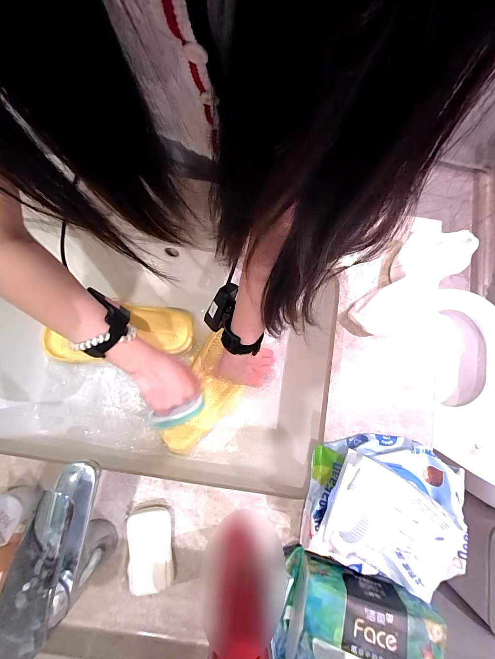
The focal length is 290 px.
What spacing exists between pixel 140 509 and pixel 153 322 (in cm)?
29.5

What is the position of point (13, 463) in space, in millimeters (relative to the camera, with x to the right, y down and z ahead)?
(-285, 163, 350)

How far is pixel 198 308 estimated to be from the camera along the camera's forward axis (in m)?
0.529

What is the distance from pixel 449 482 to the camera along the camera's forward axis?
1.061 ft

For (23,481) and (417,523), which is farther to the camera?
(23,481)

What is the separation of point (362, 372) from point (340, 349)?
0.138ft

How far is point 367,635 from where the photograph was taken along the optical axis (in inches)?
10.62

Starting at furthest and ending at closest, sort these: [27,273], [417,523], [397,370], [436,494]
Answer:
[397,370], [436,494], [417,523], [27,273]

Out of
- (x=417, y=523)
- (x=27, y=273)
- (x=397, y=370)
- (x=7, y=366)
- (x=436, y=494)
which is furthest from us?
(x=7, y=366)

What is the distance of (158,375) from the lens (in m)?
0.421

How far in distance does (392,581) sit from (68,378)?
1.823 feet

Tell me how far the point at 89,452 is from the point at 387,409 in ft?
1.534

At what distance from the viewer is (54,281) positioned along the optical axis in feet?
0.949

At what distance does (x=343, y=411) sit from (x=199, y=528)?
226 millimetres

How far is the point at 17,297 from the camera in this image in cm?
27.3

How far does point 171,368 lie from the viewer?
431 millimetres

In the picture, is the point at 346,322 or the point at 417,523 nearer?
the point at 417,523

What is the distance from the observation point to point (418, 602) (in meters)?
0.299

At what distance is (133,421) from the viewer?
51.5 centimetres

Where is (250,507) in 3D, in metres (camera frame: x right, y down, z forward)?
(0.003, 0.218, 0.353)

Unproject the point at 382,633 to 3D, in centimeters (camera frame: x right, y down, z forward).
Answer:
(12.8, 28.7, 27.2)

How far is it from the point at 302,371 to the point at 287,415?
0.079 meters

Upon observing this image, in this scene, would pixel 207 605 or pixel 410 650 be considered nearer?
pixel 410 650
